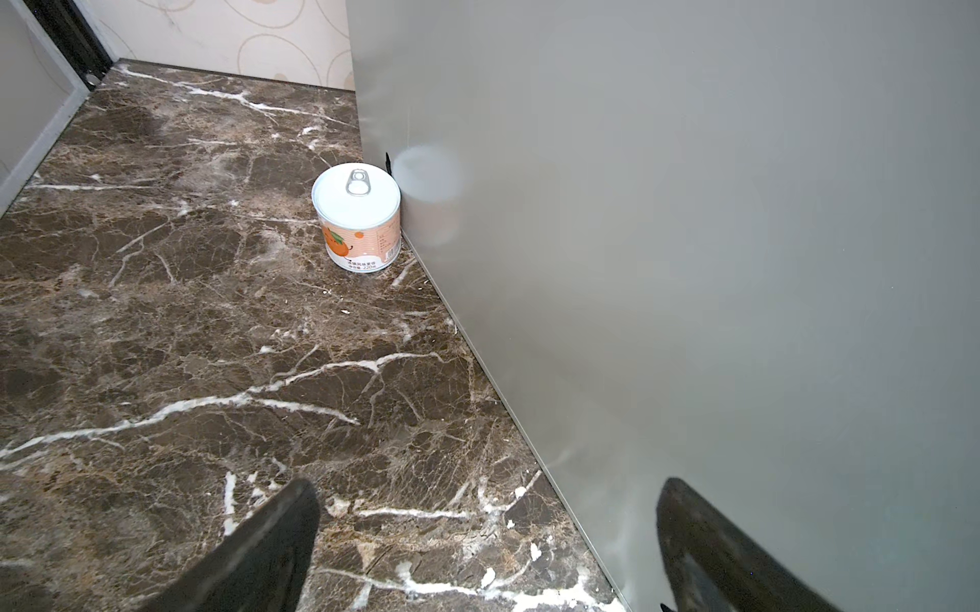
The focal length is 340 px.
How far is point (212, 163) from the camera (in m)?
0.37
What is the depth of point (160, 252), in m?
0.31
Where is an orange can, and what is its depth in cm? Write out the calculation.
Position in the image: (356, 217)
Edges: (321, 229), (400, 205)
Span in pixels = √((400 − 321)² + (229 − 205)²) = 83 px
True span ≈ 7.1 cm
Distance from the camera = focal length × true span / span in pixels = 340 × 7.1 / 83 = 29.1 cm
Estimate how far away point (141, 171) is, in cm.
34.8
